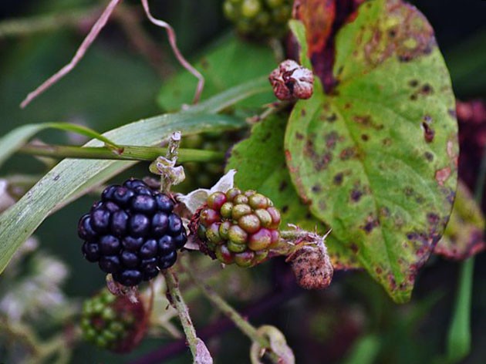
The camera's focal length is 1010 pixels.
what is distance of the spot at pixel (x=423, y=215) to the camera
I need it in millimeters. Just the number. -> 189
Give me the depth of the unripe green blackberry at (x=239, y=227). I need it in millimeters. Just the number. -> 174
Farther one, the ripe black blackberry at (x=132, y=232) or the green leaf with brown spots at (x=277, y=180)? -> green leaf with brown spots
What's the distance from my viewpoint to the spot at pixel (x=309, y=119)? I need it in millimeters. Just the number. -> 202
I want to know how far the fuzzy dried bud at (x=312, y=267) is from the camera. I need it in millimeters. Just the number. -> 177
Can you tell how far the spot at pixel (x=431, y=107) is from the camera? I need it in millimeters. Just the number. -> 197
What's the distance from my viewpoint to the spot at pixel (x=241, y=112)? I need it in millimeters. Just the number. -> 218
